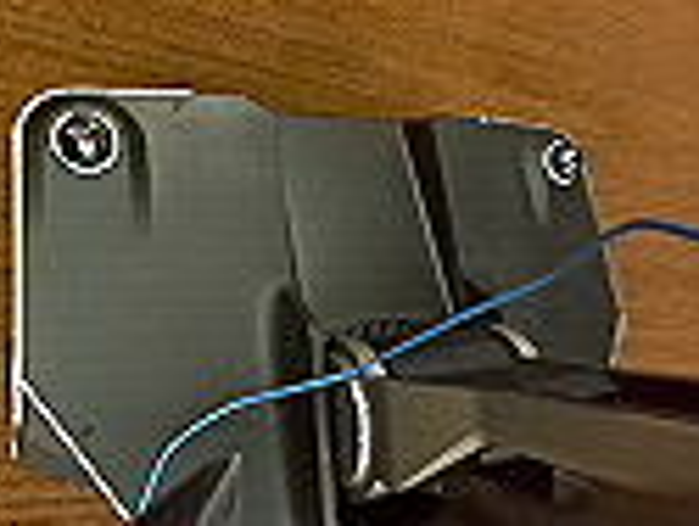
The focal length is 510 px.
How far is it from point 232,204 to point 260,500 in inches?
10.00

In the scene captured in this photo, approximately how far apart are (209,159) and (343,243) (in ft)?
0.538

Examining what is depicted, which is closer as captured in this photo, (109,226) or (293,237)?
(109,226)

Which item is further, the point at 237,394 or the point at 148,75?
the point at 148,75

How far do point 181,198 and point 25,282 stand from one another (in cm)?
14.2

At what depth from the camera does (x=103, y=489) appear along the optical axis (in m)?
0.363

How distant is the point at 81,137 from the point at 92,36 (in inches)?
10.40

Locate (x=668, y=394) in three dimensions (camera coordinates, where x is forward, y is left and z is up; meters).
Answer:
(0.318, -0.188, -0.078)

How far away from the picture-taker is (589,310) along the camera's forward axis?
64.0 cm

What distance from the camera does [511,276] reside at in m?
0.590

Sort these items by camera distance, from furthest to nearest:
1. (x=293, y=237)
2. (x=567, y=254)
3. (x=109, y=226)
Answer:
(x=567, y=254), (x=293, y=237), (x=109, y=226)

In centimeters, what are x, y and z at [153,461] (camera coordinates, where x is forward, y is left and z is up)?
(38.1, 15.1, -15.4)

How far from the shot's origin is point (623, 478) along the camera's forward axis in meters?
0.240

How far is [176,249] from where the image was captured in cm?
42.7

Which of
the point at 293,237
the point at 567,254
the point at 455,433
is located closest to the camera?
the point at 455,433

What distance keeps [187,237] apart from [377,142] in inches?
10.78

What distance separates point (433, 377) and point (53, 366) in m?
0.285

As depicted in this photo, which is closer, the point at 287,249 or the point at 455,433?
the point at 455,433

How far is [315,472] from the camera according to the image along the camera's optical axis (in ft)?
1.307

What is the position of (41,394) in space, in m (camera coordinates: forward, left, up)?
(0.363, 0.231, -0.099)

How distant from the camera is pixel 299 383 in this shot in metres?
0.417

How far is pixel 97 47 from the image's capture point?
0.573 m

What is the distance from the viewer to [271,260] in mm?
458
